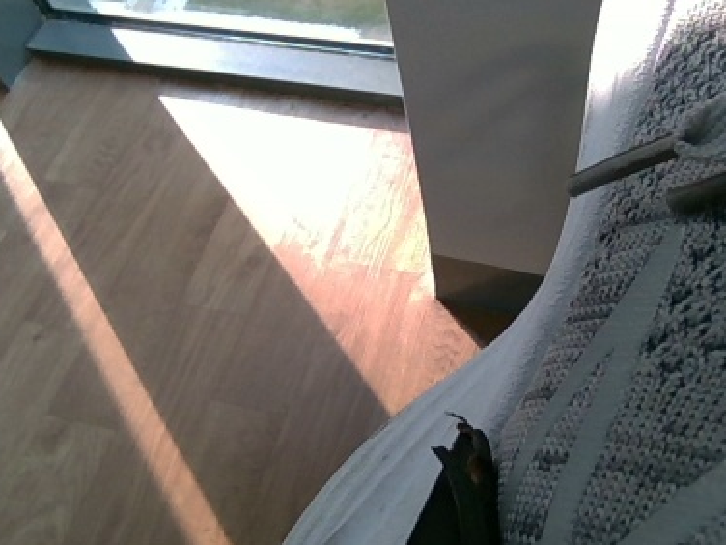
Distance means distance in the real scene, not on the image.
the spot at pixel x=178, y=236 to the spot at pixel x=323, y=290 straight line	23.8 cm
the spot at pixel x=41, y=348 compared to the spot at pixel x=161, y=53, nearer	the spot at pixel x=41, y=348
the spot at pixel x=325, y=138 camera depth	114.9 cm
Euclidean distance the spot at pixel x=45, y=283 to the spot at pixel x=161, y=53	42.3 cm
the spot at pixel x=313, y=242 ↔ the spot at pixel x=41, y=348 distance	37.7 cm
the spot at pixel x=45, y=283 depth (from camera)	109.0 cm
